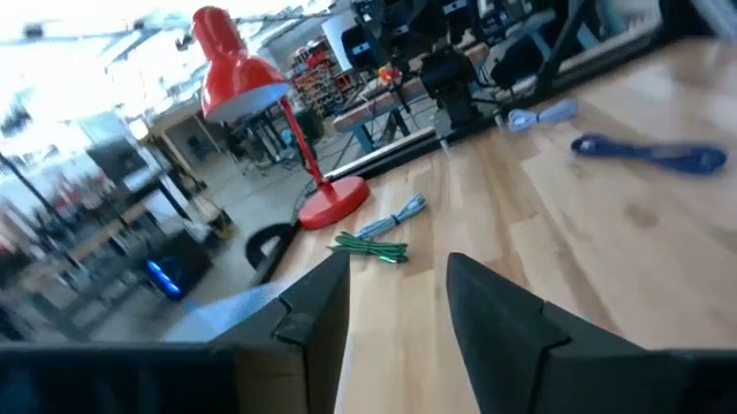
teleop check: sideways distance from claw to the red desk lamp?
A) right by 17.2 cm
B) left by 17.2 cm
B
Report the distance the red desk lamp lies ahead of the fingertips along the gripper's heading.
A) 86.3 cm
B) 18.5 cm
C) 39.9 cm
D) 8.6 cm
C
